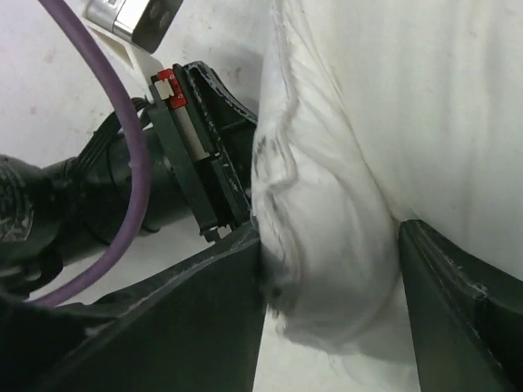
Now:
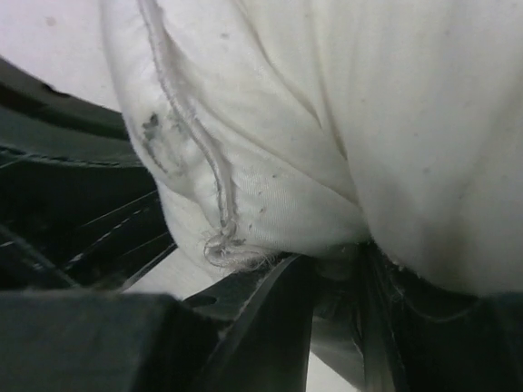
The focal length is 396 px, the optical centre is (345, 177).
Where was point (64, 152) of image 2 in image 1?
moved
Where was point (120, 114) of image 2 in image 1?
moved
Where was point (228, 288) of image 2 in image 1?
on the gripper
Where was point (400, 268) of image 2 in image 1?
on the gripper
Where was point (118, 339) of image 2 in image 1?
on the gripper
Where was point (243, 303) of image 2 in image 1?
on the gripper
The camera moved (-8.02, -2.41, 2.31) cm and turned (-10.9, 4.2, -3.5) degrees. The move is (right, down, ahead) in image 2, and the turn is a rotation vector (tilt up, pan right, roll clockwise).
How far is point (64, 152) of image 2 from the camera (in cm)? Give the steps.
In image 1: it moved, so can't triangulate
Depth: about 12.1 cm
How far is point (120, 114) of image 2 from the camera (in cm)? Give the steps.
In image 1: it moved, so can't triangulate
Depth: about 15.3 cm
